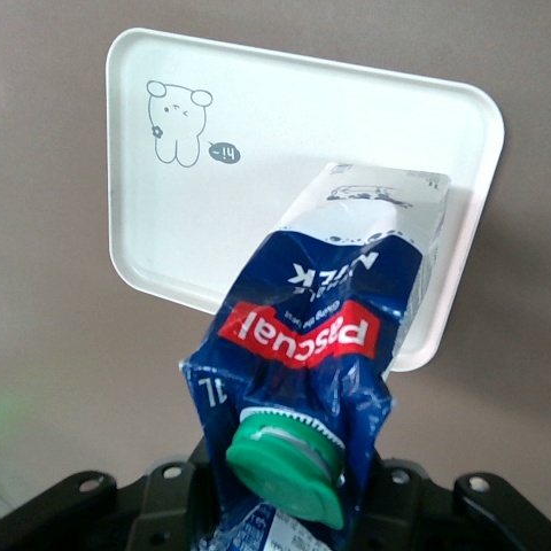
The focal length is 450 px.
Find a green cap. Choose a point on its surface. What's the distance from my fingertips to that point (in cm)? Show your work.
Where the fingertips would meet: pixel (292, 439), depth ≈ 16.4 cm
Green cap: pixel (281, 458), depth ≈ 11.1 cm
Ahead = object depth - fingertip depth = 11.1 - 16.4 = -5.3 cm
Right of the fingertips ≈ 0.1 cm
Down from the fingertips ≈ -1.4 cm
Straight-line distance = sqrt(ahead^2 + right^2 + down^2) = sqrt((-5.3)^2 + 0.1^2 + (-1.4)^2) = 5.5 cm
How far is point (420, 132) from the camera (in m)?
0.306
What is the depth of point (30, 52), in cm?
38.2
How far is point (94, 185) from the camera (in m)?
0.409
